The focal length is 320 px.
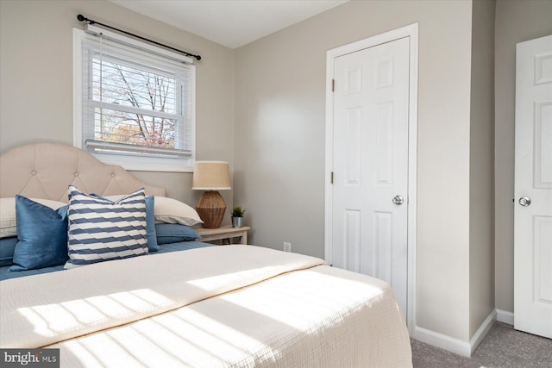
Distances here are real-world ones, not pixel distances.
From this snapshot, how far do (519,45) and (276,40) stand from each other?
1.99 m

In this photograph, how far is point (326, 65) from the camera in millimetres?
2748

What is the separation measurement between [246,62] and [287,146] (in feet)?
3.67

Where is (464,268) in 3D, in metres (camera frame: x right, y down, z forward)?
(1.20, 0.54, 2.02)

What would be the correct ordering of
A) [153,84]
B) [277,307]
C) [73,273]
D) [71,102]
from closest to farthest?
1. [277,307]
2. [73,273]
3. [71,102]
4. [153,84]

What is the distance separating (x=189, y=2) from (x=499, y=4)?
244 cm

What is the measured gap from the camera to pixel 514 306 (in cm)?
234

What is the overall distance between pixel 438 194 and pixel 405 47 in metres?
1.06

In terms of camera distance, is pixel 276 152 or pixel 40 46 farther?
pixel 276 152

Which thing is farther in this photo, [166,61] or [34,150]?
[166,61]

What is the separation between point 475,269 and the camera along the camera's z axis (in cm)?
212

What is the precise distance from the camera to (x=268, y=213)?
3.24 m

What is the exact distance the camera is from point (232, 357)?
79cm

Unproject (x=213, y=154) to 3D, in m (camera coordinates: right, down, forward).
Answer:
(-0.67, -0.31, 3.40)

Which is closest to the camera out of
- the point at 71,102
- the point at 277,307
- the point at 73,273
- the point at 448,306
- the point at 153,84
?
the point at 277,307

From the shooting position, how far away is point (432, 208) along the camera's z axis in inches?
84.7

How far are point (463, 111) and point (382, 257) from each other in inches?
45.1

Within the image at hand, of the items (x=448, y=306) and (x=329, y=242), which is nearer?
(x=448, y=306)

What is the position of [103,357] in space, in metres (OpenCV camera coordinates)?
(-0.41, 0.41, 0.76)

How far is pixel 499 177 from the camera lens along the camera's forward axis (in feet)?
8.16

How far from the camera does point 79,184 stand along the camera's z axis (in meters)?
2.39

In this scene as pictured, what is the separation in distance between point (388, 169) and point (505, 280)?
1.29 m

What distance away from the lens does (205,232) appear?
287cm
